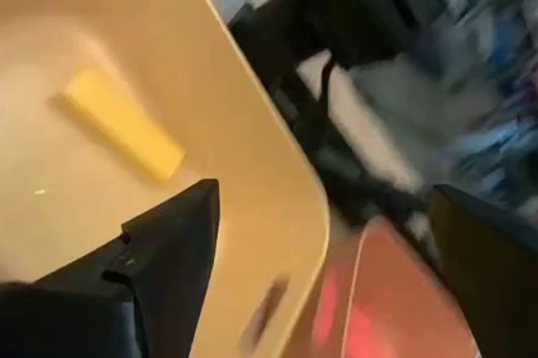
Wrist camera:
the yellow block at x=122, y=124 length ... 8 cm
depth to the yellow block at x=122, y=124 ... 23 cm
